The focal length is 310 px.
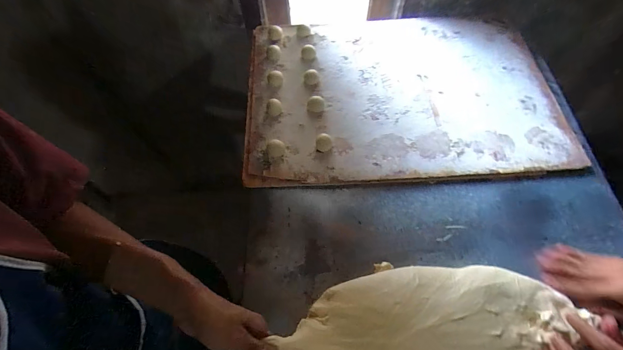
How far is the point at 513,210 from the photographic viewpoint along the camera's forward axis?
1.718 feet

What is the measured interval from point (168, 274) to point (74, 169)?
17.4 centimetres

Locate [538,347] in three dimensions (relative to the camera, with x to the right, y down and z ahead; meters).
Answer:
(0.290, 0.220, 0.397)

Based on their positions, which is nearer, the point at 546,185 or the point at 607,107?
the point at 546,185

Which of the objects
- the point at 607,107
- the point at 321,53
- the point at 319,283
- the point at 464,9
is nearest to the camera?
the point at 319,283

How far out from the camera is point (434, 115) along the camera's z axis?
609 mm

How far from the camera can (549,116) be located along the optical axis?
60.5 centimetres

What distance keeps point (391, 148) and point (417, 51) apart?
10.80 inches

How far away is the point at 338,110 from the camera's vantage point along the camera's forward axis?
2.021 ft

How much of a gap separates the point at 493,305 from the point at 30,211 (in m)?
0.55

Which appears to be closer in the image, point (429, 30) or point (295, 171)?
point (295, 171)

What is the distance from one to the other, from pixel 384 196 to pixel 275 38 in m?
0.46

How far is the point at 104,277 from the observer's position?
34.8 centimetres

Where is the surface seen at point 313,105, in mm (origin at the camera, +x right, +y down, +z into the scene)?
(4, -137, 609)

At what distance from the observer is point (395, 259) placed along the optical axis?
49.0 centimetres

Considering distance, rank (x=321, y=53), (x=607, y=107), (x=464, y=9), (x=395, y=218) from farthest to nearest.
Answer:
(x=607, y=107)
(x=464, y=9)
(x=321, y=53)
(x=395, y=218)

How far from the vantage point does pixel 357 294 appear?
0.45 meters

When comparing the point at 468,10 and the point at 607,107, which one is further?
the point at 607,107

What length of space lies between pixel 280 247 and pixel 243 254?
6.1cm

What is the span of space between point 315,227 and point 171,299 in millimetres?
242

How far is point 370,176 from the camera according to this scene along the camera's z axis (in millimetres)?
551

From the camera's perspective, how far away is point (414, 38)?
28.13 inches

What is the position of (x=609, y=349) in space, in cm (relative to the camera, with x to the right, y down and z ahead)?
(32.6, 19.0, 33.9)
